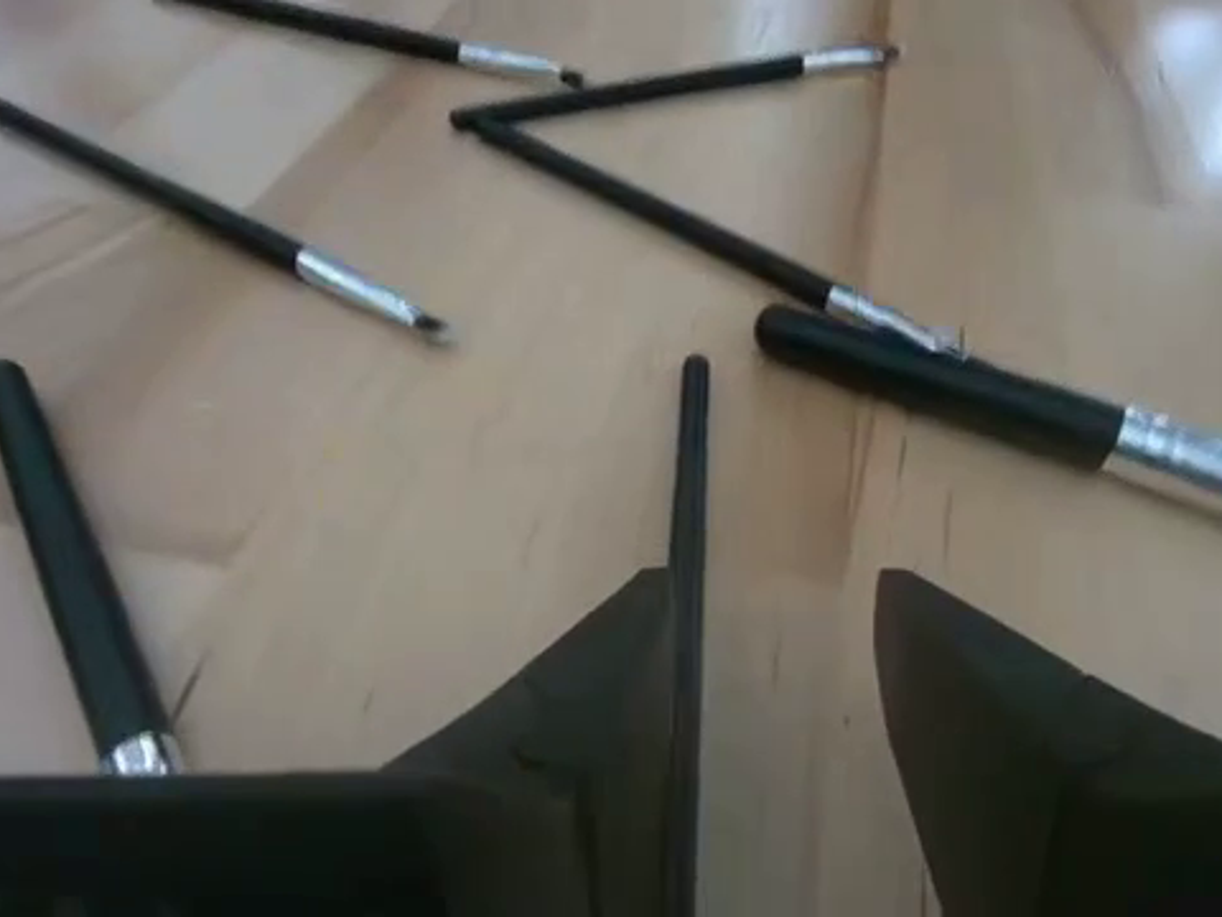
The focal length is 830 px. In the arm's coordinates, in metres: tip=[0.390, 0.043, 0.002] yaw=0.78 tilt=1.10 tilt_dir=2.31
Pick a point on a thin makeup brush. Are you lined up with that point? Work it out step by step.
Thin makeup brush: pixel (691, 485)
Spot straight below the gripper: (764, 665)
Offset right in the picture: about -0.011 m
Offset up in the picture: about 0.032 m
Picture right, in the arm's axes = (cos(yaw), sin(yaw)) = (cos(0.78), sin(0.78)) = (0.711, 0.703)
Picture up, in the arm's axes = (-sin(yaw), cos(yaw)) = (-0.703, 0.711)
Move = offset right * picture right + offset up * picture up = -0.011 * (0.711, 0.703) + 0.032 * (-0.703, 0.711) = (-0.030, 0.015) m
Goal = tip + move = (0.390, 0.043) + (-0.030, 0.015) = (0.360, 0.058) m
Distance to move = sqrt((-0.030)^2 + 0.015^2) = 0.034 m
Lined up (within 0.02 m)? 0.034 >= 0.02, so no
